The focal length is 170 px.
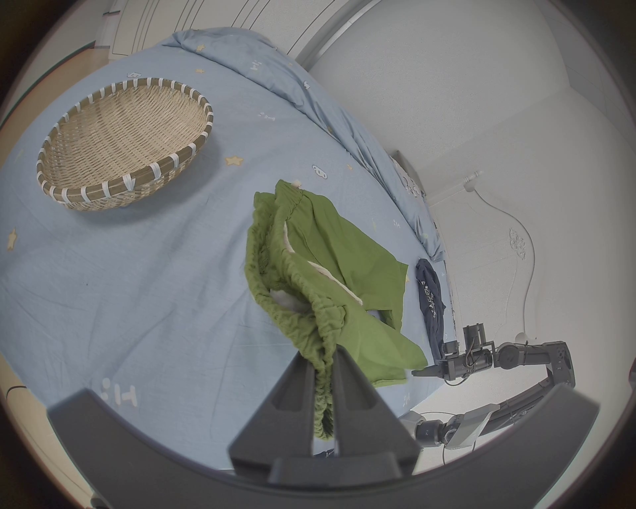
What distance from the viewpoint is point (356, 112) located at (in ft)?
4.104

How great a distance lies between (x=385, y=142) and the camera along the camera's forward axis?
1.464 metres

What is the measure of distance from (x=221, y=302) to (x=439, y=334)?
78.5 centimetres

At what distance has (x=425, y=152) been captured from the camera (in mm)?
1462

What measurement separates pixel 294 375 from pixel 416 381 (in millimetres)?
602

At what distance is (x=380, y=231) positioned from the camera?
553 mm

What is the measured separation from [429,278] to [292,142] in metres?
0.696

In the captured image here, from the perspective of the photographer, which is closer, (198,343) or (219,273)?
(198,343)

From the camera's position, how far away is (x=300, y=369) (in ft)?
0.228

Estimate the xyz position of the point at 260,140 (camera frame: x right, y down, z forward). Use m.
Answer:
(-0.134, -0.267, 0.342)

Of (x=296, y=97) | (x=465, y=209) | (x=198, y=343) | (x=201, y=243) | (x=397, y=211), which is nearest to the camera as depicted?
(x=198, y=343)

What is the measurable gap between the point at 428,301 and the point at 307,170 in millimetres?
620

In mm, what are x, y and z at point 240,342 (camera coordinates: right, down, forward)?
(-102, 116, 201)

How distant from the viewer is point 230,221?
0.245 meters

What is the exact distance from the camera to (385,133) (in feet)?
4.558

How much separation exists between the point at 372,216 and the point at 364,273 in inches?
11.19

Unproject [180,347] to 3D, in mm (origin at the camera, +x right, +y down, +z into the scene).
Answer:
(-162, 110, 153)

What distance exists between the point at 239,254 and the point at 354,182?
0.468 m

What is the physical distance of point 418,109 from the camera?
1111mm

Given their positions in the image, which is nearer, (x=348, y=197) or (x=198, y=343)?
(x=198, y=343)

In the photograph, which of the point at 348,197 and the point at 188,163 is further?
the point at 348,197

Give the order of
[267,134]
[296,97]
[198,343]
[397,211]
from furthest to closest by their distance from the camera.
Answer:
1. [397,211]
2. [296,97]
3. [267,134]
4. [198,343]

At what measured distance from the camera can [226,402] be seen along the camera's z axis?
0.158m
